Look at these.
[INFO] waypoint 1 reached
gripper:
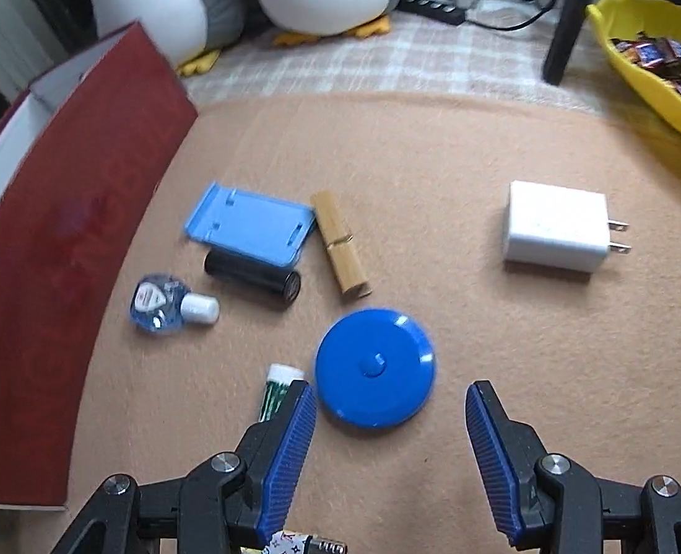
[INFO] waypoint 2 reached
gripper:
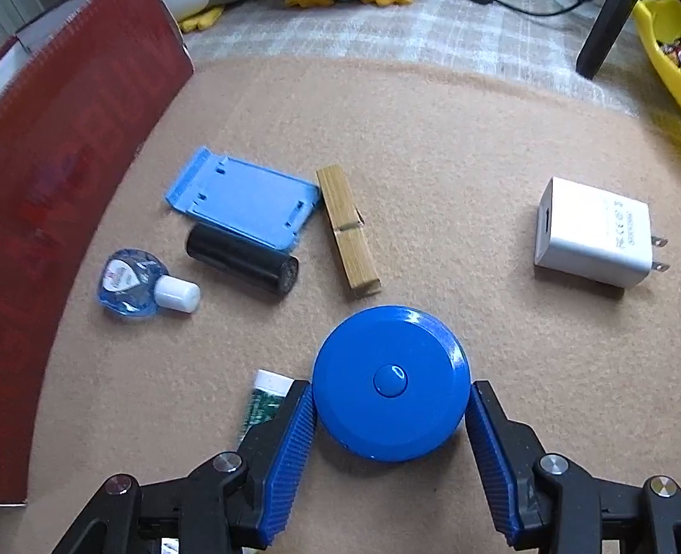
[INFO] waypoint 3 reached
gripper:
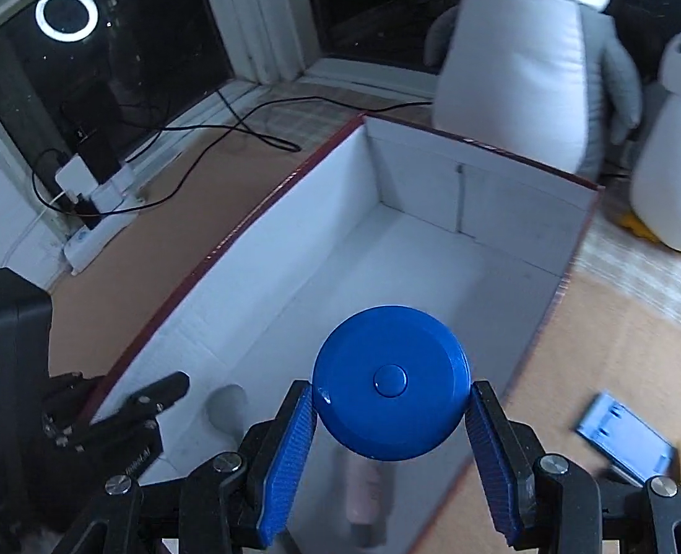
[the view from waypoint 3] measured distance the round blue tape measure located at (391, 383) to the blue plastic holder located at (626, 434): 20.6 cm
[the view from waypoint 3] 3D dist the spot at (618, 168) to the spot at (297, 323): 37.6 cm
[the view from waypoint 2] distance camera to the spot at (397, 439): 11.2 cm
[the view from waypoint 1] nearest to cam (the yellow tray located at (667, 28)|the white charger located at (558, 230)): the white charger
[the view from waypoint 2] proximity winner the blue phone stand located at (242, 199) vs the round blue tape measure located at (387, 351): the round blue tape measure
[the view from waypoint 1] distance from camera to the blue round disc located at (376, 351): 15.1 cm
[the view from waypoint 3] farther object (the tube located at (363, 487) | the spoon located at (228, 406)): the spoon
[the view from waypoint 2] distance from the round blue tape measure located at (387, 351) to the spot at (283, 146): 12.4 cm
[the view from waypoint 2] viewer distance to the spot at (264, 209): 17.1 cm
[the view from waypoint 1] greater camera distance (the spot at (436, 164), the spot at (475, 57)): the spot at (475, 57)
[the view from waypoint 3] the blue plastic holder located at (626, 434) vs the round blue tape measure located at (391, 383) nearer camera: the round blue tape measure
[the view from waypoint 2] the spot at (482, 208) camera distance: 15.8 cm
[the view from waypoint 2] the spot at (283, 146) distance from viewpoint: 19.1 cm
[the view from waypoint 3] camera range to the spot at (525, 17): 21.6 cm
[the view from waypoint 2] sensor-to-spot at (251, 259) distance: 15.1 cm
